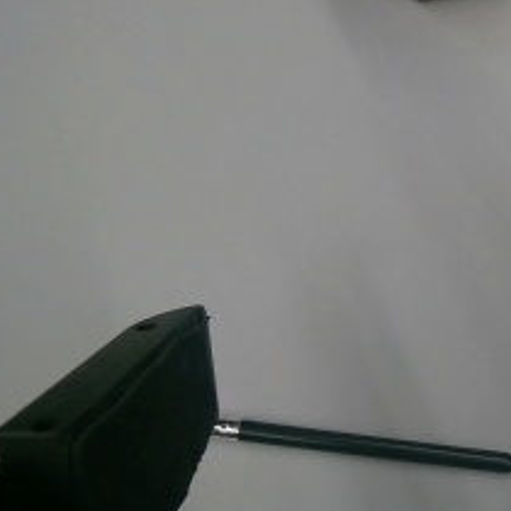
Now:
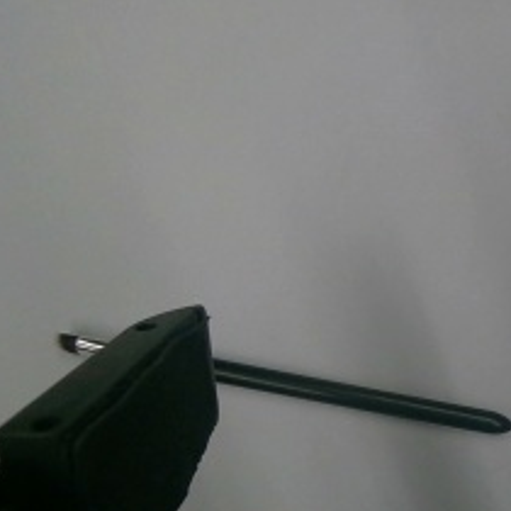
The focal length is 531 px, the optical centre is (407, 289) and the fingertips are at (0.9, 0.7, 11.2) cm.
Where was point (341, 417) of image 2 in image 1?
[338, 465]
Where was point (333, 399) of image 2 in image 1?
[332, 447]
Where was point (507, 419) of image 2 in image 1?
out of view
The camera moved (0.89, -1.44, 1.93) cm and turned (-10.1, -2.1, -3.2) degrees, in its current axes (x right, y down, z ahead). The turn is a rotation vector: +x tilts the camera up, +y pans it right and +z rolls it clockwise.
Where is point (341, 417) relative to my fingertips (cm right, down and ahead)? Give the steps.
Match in image 1: (338, 465)
Lens distortion: small
With the camera's turn undone = (338, 465) rotated by (10.1, 2.1, 3.2) degrees = (353, 362)
Shift in y = 362 - 417 = -55 px
Pixels from centre = 362 - 289 = 73 px
Depth = (focal length * move down - pixels from centre * move ahead) / shift = (531 * (-1.44) - 73 * 1.93) / (-55) = (-764.64 - 140.89) / (-55) = -905.53 / (-55) = 16.5 cm
Right of the camera = (x - centre x) * depth / focal length = (341 - 407) * 16.5 / 531 = -2.1 cm
Down from the camera = (y - centre y) * depth / focal length = (417 - 289) * 16.5 / 531 = 4.0 cm
From the fingertips = (right, down, depth) - fingertips = (-2.1, 4.0, 16.5) - (0.9, 0.7, 11.2) = (-3.0, 3.3, 5.3) cm
Is that point where the fingertips would close? no
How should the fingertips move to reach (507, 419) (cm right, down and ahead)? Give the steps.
Match in image 1: out of view, so can't triangulate
Depth ≈ 17.6 cm
Right of the camera = (x - centre x) * depth / focal length = (507 - 407) * 17.6 / 531 = 3.3 cm
Down from the camera = (y - centre y) * depth / focal length = (419 - 289) * 17.6 / 531 = 4.3 cm
From the fingertips = (right, down, depth) - fingertips = (3.3, 4.3, 17.6) - (0.9, 0.7, 11.2) = (2.4, 3.6, 6.4) cm
Is that point where the fingertips would close? no
